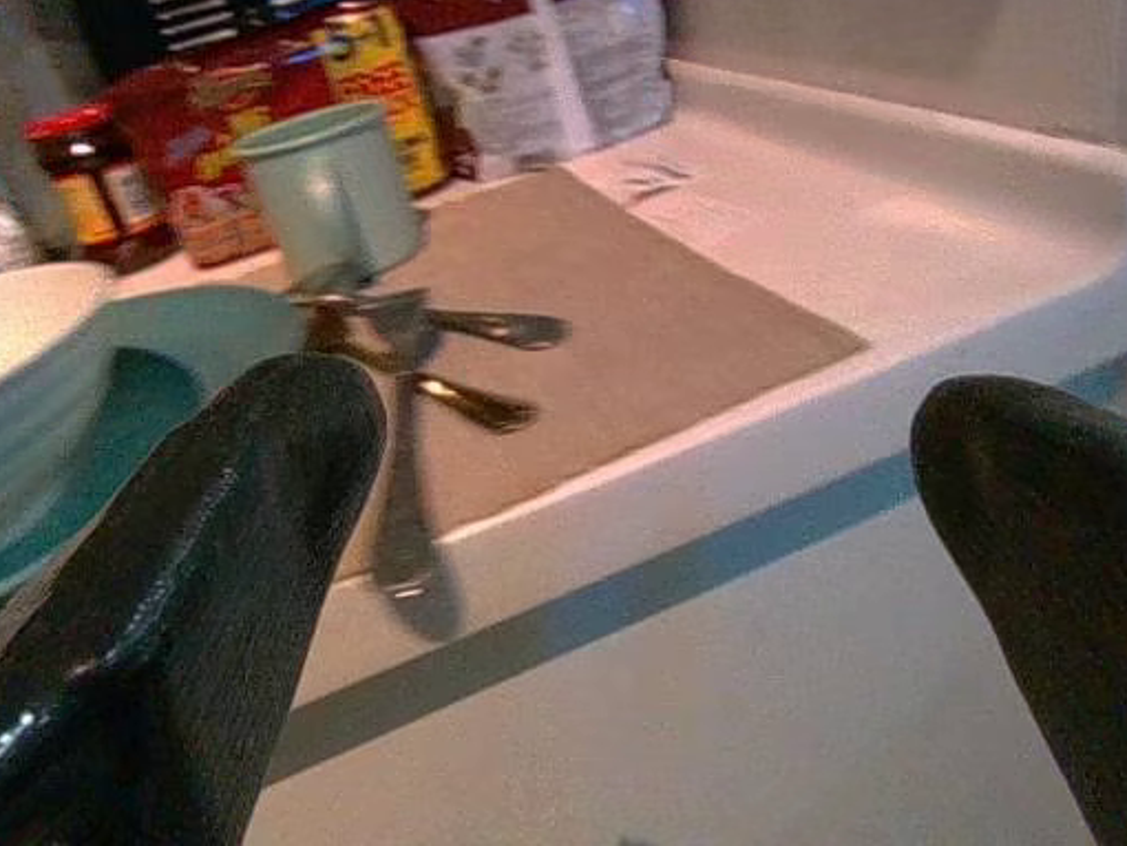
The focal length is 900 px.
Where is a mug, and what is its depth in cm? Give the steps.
Location: (330, 188)
Edge pixels: (267, 222), (402, 174)
Size in the image = sqrt((402 - 267)^2 + (222 - 174)^2) = 143 px
True size ≈ 7.4 cm
Depth = focal length * true size / size in the image = 900 * 7.4 / 143 = 46.6 cm
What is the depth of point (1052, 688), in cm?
7.9
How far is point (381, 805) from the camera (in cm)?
30.8
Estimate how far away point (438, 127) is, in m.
0.57
